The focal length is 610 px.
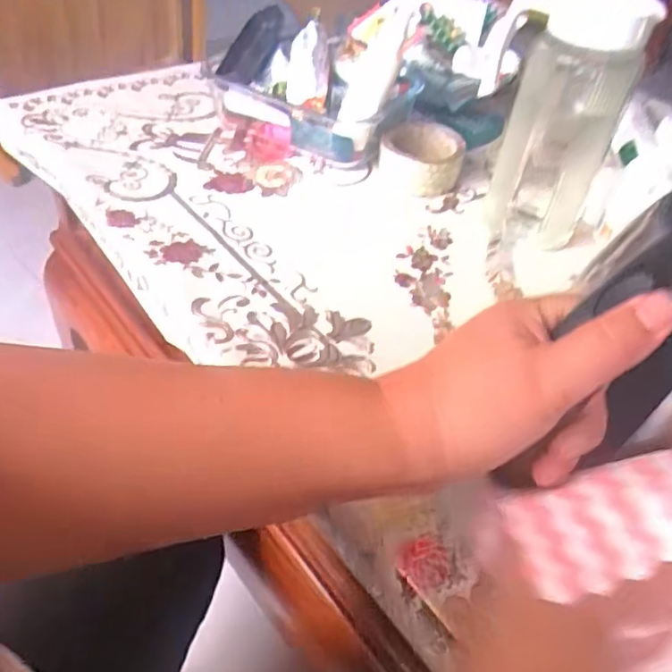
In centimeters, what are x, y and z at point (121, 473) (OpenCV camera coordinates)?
(-8.5, 5.4, 23.9)

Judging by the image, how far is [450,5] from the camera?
0.763 metres

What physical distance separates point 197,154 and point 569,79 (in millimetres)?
373

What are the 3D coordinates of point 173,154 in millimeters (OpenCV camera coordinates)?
(-171, -192, 640)

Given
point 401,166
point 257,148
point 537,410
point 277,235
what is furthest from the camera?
point 257,148

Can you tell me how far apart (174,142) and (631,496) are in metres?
0.571

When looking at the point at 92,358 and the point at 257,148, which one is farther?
the point at 257,148

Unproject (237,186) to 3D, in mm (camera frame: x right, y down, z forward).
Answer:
(-98, -149, 601)

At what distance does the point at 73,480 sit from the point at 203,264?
0.293 metres

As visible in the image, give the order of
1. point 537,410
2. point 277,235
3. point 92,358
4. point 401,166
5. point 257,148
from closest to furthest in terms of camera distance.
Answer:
point 537,410
point 92,358
point 277,235
point 401,166
point 257,148

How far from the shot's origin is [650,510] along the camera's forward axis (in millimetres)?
252

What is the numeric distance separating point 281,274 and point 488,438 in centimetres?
30.1

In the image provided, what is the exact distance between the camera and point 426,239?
0.561 metres

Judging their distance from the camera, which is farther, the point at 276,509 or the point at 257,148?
the point at 257,148

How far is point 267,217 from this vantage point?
56.2cm

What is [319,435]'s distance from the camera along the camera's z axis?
0.241m

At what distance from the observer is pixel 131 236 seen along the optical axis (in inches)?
20.47

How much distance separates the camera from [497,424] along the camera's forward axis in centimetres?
23.7

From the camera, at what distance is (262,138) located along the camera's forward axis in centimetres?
66.9

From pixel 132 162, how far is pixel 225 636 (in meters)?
0.558

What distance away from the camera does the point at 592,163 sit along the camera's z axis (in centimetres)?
52.0

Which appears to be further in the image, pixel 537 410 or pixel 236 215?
pixel 236 215

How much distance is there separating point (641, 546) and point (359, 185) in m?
0.454
